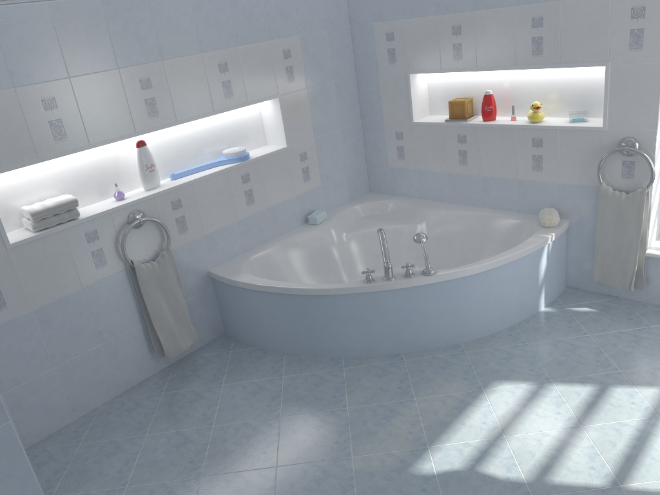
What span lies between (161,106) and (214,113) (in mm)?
335

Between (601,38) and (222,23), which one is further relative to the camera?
(222,23)

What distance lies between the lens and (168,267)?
3179mm

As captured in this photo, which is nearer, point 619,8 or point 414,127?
point 619,8

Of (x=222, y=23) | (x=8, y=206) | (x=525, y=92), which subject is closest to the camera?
(x=8, y=206)

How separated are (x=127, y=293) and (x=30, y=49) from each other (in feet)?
4.21

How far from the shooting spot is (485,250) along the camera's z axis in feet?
12.2

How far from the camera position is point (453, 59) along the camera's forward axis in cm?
354

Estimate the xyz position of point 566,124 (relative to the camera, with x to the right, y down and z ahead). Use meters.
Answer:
(1.34, -0.70, 3.24)

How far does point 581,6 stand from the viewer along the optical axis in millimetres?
2937

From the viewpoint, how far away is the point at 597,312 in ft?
10.7

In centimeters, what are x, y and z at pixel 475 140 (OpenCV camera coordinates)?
(93, -68, 364)

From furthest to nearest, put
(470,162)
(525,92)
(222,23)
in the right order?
(470,162) > (525,92) > (222,23)

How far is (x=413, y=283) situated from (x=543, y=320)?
2.83 feet

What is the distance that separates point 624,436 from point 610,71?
1.81 m

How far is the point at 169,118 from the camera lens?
3102mm

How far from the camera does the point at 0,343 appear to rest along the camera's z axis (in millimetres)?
2670

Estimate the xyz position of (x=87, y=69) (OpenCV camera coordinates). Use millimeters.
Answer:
(-1163, -853, 2746)

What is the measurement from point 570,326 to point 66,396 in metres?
2.72

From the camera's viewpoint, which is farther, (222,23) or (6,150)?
(222,23)

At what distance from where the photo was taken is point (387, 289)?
118 inches

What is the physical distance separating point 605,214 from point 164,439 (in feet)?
8.59

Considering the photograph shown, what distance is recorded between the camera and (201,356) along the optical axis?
3.41m
